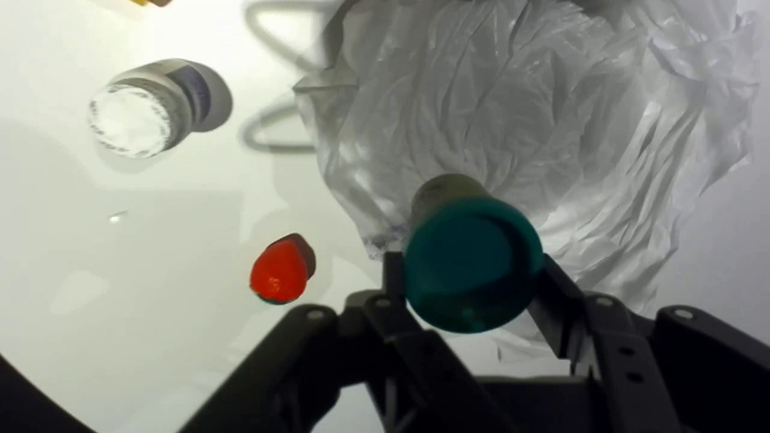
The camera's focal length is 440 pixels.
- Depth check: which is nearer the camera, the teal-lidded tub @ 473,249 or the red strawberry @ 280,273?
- The teal-lidded tub.
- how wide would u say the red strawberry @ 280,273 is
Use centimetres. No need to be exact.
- 6 centimetres.
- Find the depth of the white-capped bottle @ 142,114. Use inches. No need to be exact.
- 9 inches.
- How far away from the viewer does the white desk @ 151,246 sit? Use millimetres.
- 351 millimetres.
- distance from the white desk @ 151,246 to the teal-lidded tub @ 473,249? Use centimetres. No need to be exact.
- 29 centimetres.
